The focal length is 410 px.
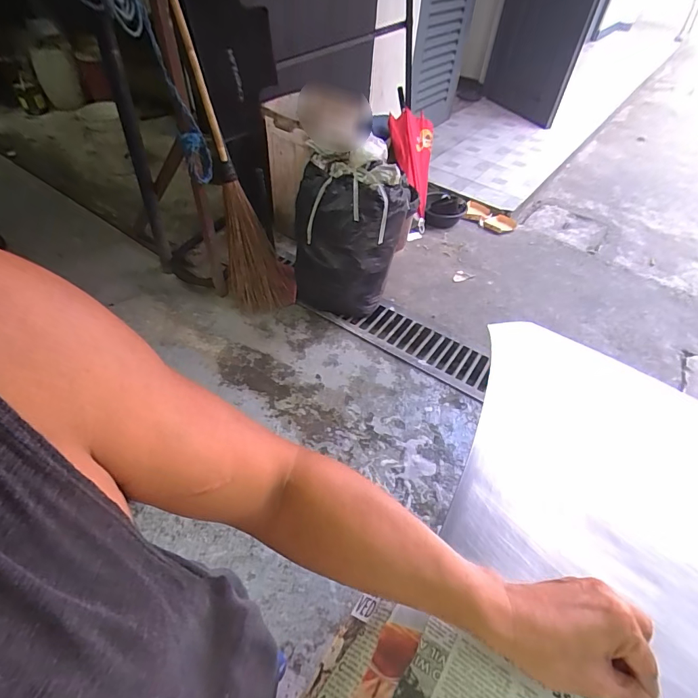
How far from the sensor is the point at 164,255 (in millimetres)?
2087

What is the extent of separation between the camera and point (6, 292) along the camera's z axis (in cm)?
17.2

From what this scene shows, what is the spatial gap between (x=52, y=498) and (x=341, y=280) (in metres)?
1.687

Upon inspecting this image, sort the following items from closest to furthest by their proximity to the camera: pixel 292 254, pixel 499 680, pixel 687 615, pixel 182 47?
pixel 499 680 → pixel 687 615 → pixel 182 47 → pixel 292 254

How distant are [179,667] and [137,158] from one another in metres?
1.881

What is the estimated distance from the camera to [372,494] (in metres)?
0.337

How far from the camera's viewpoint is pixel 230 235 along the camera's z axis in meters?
1.880

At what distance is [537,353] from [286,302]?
147.8 cm

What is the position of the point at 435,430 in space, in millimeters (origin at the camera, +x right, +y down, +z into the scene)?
(334, 311, 1574)

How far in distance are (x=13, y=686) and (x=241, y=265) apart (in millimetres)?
1883

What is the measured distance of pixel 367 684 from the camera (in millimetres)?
330

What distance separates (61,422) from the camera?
0.580ft

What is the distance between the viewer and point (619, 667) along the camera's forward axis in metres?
0.316

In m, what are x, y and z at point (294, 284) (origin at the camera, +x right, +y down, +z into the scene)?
(-0.258, -0.304, 1.928)

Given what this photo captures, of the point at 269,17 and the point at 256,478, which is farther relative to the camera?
the point at 269,17

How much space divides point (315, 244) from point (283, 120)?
2.013 ft

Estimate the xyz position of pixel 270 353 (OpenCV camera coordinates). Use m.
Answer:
(-0.340, 0.020, 1.773)

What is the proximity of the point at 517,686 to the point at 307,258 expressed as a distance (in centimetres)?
167.3

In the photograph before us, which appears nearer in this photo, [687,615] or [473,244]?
[687,615]

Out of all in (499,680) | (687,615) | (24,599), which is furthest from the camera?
(687,615)

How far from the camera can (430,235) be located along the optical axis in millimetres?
2475

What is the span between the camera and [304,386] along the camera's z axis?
5.466 feet

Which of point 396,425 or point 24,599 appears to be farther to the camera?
point 396,425
